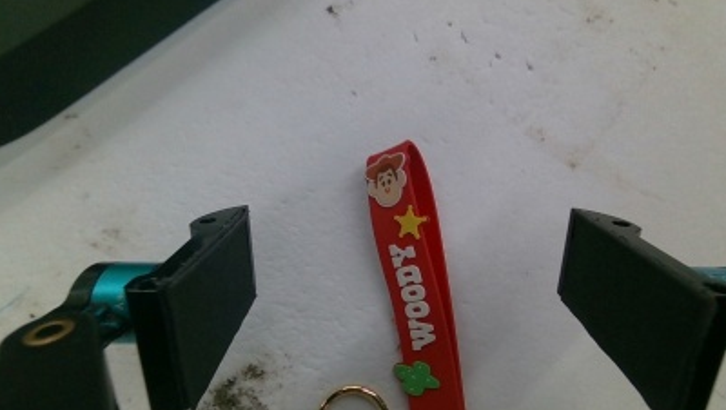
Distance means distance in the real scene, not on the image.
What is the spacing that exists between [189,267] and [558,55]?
16.7cm

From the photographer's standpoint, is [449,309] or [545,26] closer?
[449,309]

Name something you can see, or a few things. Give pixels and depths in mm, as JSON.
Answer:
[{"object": "red Woody strap", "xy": [416, 291], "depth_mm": 122}]

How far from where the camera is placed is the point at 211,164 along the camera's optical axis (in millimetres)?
150

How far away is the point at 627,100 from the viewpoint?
160 millimetres

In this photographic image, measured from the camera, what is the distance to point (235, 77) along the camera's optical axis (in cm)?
16.3

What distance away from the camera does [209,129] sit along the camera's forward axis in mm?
155

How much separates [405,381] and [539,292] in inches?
2.20

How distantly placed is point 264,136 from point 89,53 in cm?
7.2

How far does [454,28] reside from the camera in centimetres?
17.1

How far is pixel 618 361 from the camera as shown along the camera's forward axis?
0.08 m

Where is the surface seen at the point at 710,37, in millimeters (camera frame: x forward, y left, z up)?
(170, -152, 74)

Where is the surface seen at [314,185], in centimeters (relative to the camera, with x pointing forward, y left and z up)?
(14.7, 1.8, 0.7)

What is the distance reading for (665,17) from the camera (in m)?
0.17

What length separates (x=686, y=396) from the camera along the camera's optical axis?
0.06 meters

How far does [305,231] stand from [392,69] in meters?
0.08

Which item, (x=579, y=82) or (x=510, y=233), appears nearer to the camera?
(x=510, y=233)

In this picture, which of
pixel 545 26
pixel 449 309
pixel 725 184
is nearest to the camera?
pixel 449 309
